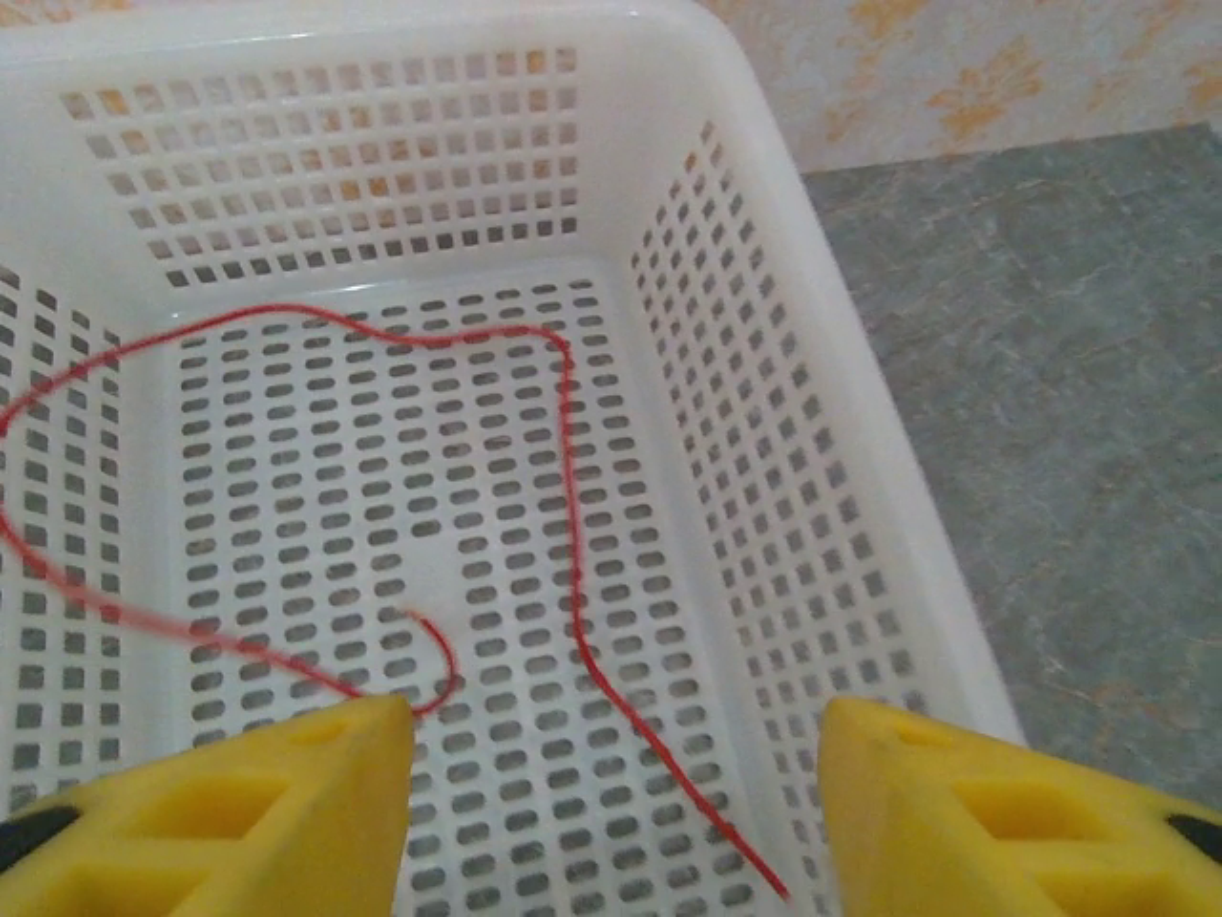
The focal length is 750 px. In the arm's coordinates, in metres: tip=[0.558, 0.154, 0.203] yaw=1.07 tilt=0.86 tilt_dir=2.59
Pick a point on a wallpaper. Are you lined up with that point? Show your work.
Wallpaper: pixel (871, 81)
Where the gripper would land if it went straight down: (593, 759)
Offset right in the image ≈ 0.119 m
Offset up in the image ≈ 0.275 m
Image right, in the arm's axes = (cos(yaw), sin(yaw)) = (cos(1.07), sin(1.07)) = (0.480, 0.877)
Image up, in the arm's axes = (-sin(yaw), cos(yaw)) = (-0.877, 0.480)
Move = offset right × image right + offset up × image up = 0.119 × (0.480, 0.877) + 0.275 × (-0.877, 0.480) = (-0.184, 0.236) m
Target = tip + move = (0.558, 0.154) + (-0.184, 0.236) = (0.374, 0.390) m
Length of the move = √((-0.184)² + 0.236²) = 0.299 m
Lined up (within 0.02 m)? 0.299 ≥ 0.02, so no
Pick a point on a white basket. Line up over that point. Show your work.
White basket: pixel (569, 163)
Where the gripper would land if it went straight down: (593, 759)
Offset right in the image ≈ -0.013 m
Offset up in the image ≈ 0.217 m
Image right, in the arm's axes = (cos(yaw), sin(yaw)) = (cos(1.07), sin(1.07)) = (0.480, 0.877)
Image up, in the arm's axes = (-sin(yaw), cos(yaw)) = (-0.877, 0.480)
Move = offset right × image right + offset up × image up = -0.013 × (0.480, 0.877) + 0.217 × (-0.877, 0.480) = (-0.197, 0.093) m
Target = tip + move = (0.558, 0.154) + (-0.197, 0.093) = (0.361, 0.247) m
Length of the move = √((-0.197)² + 0.093²) = 0.218 m
Lined up before moving (within 0.02 m)? 0.218 ≥ 0.02, so no
